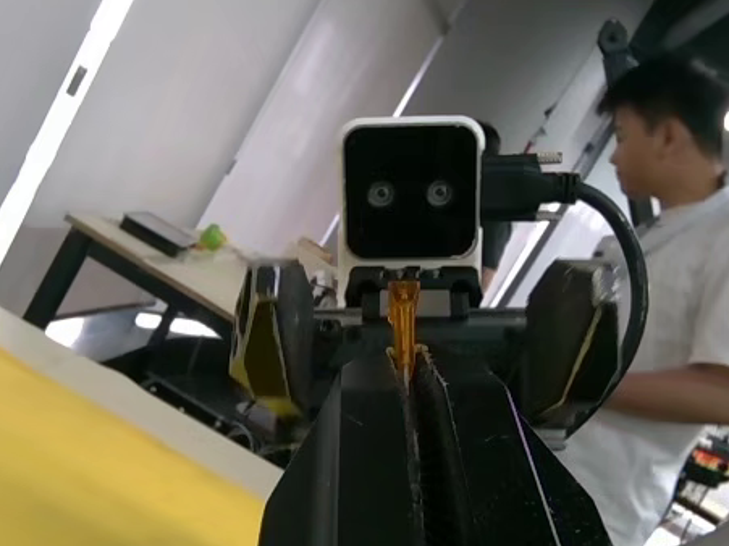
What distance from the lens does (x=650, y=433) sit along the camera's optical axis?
40.32 inches

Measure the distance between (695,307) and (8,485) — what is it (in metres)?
0.995

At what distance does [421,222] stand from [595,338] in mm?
75

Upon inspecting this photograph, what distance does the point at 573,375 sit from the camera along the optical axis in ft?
0.460

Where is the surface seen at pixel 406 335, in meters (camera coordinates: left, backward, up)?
(-0.008, -0.114, -0.011)

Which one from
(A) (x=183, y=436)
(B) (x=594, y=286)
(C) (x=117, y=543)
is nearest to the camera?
(B) (x=594, y=286)

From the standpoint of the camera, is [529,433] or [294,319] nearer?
[529,433]

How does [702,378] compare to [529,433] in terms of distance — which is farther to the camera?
[702,378]

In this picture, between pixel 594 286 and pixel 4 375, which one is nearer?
pixel 594 286

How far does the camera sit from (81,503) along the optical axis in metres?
0.423

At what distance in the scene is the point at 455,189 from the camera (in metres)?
0.195

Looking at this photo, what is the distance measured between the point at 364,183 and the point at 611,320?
9.0 centimetres

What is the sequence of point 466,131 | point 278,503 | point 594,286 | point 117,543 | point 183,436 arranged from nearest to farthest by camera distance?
point 278,503, point 594,286, point 466,131, point 117,543, point 183,436

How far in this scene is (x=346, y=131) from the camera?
7.86 inches

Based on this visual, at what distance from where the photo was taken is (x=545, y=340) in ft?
0.519

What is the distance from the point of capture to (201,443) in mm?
639

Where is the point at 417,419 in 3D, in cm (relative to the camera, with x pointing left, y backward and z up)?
(-0.7, -8.0, -1.9)

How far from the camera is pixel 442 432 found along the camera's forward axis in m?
0.071

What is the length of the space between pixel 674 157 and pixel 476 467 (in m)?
1.184

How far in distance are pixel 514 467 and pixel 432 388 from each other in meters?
0.016

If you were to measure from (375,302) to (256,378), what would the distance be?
0.055 meters

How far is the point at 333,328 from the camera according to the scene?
18.4 cm

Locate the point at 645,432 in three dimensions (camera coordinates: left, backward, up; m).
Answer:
(-0.457, -1.024, -0.258)
